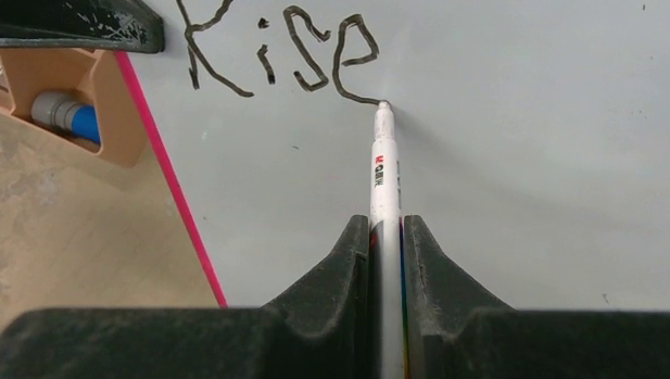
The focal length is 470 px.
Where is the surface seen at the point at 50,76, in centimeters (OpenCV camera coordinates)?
(-22.3, -9.0, 39.9)

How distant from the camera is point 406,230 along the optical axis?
12.5 centimetres

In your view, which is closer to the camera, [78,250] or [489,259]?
[489,259]

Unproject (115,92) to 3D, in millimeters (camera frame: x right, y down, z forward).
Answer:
(-157, -70, 360)

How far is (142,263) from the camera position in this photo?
0.396 metres

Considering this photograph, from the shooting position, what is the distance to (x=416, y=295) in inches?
3.30

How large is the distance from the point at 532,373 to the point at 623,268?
253 millimetres

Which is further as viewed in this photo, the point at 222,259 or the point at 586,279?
the point at 222,259

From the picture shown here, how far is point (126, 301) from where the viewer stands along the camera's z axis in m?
0.393

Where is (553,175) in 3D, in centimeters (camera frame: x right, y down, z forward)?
(10.0, -0.6, 20.6)

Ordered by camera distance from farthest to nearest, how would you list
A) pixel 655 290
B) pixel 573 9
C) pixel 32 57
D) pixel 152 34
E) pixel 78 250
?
pixel 78 250 > pixel 32 57 > pixel 655 290 > pixel 152 34 > pixel 573 9

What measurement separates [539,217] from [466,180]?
0.044m

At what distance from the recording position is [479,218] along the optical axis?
9.05 inches

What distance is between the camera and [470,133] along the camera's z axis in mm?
199

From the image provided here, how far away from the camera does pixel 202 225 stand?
0.266 meters

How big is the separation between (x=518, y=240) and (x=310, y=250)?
11.2cm

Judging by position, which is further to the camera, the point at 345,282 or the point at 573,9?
the point at 573,9

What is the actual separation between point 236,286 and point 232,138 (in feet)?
0.374

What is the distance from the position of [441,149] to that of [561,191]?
0.062 metres

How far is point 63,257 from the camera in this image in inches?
16.08

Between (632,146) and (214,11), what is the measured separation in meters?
0.181

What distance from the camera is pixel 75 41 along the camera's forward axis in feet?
0.616

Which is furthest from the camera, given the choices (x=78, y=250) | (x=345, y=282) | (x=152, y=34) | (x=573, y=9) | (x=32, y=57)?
(x=78, y=250)
